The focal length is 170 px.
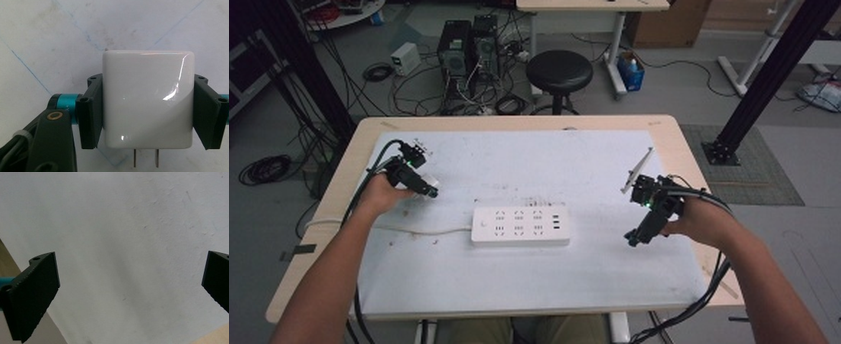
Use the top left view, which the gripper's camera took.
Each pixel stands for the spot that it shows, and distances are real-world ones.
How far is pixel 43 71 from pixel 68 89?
2.6cm

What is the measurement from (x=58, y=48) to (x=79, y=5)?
4.0 centimetres

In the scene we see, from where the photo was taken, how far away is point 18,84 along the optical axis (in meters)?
0.14

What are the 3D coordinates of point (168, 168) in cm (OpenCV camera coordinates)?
(4.2, 6.4, 12.4)

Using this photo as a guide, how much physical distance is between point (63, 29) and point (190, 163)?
0.15 m

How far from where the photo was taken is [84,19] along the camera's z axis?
13.8 cm

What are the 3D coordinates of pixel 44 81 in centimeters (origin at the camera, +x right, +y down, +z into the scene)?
(-5.6, -0.3, 14.0)

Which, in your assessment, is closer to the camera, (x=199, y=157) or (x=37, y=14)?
(x=199, y=157)

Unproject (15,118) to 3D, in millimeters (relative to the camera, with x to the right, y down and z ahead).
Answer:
(-80, 26, 142)

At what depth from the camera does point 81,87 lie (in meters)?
0.14

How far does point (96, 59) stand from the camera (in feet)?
0.44

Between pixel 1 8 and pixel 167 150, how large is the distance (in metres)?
0.18

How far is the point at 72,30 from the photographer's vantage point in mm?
139

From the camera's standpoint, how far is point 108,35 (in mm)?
135

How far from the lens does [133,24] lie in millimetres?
133

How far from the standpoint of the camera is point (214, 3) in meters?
0.12

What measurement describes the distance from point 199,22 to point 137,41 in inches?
2.06

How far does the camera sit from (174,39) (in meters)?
0.13

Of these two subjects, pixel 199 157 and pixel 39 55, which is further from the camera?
pixel 39 55

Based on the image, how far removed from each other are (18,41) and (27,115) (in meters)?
0.06
